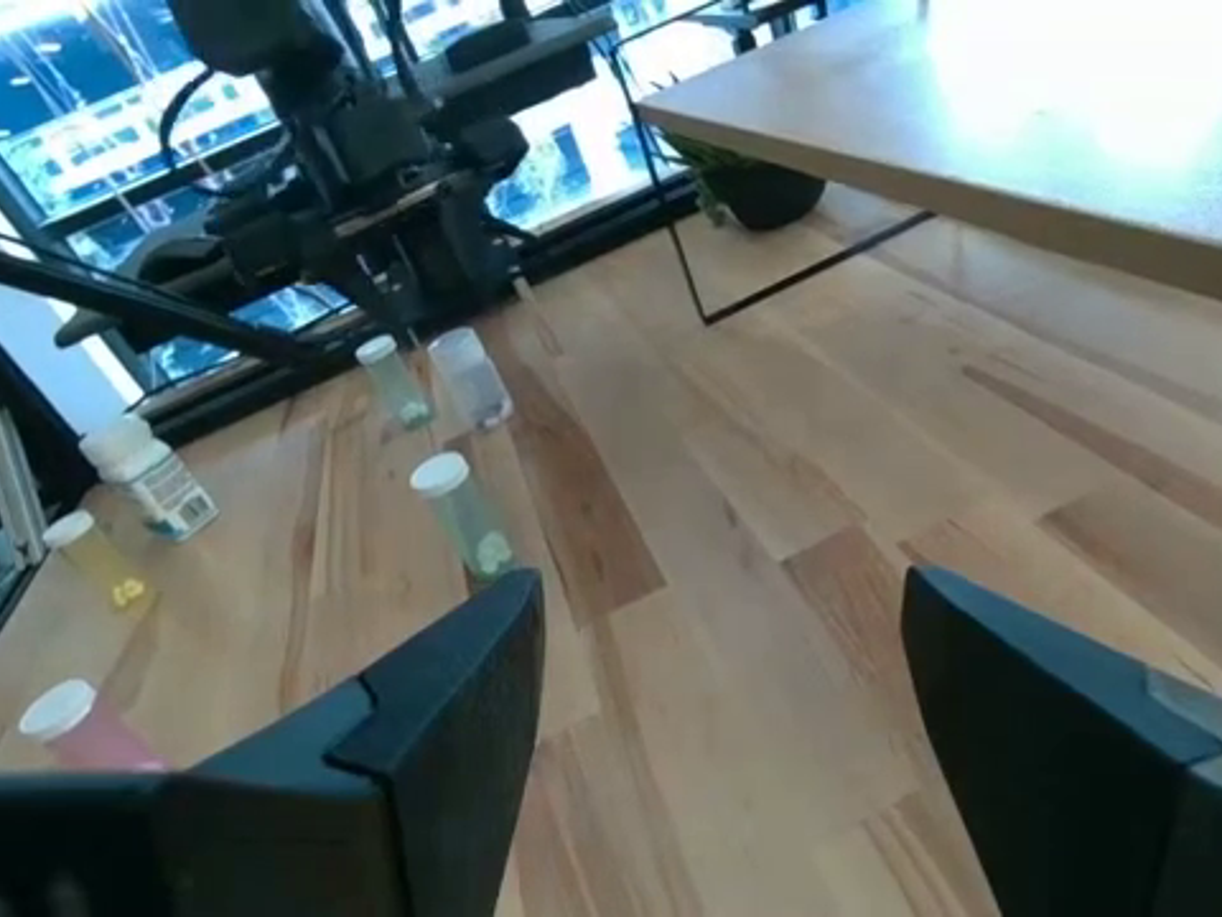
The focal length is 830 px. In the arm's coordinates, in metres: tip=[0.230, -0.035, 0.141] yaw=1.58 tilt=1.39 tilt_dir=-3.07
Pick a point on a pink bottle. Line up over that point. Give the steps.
Pink bottle: at (67, 722)
Going straight down, the gripper lands: below the image
Error right in the image ≈ -0.290 m
Error up in the image ≈ 0.135 m
Image right, in the arm's axes = (cos(yaw), sin(yaw)) = (cos(1.58), sin(1.58)) = (-0.009, 1.000)
Image up, in the arm's axes = (-sin(yaw), cos(yaw)) = (-1.000, -0.009)
Move = error right × image right + error up × image up = -0.290 × (-0.009, 1.000) + 0.135 × (-1.000, -0.009) = (-0.132, -0.291) m
New position = tip + move = (0.230, -0.035) + (-0.132, -0.291) = (0.098, -0.326) m
Length of the move = √((-0.132)² + (-0.291)²) = 0.320 m
Already lined up (within 0.02 m)? 0.320 ≥ 0.02, so no
